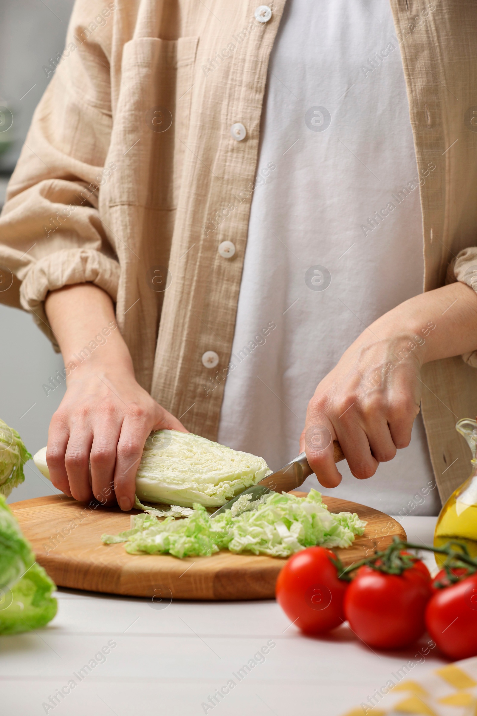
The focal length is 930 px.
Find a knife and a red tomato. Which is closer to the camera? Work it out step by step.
Knife: at (282, 479), depth ≈ 86.8 cm
Red tomato: at (312, 591), depth ≈ 65.6 cm
Depths: 65.6 < 86.8
Closer to the camera: red tomato
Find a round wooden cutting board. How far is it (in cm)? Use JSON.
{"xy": [164, 575], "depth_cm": 73.1}
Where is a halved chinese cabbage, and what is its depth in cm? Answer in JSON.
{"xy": [187, 471], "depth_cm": 90.1}
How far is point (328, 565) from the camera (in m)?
0.666
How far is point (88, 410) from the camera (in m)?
0.903
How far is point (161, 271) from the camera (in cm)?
111.7
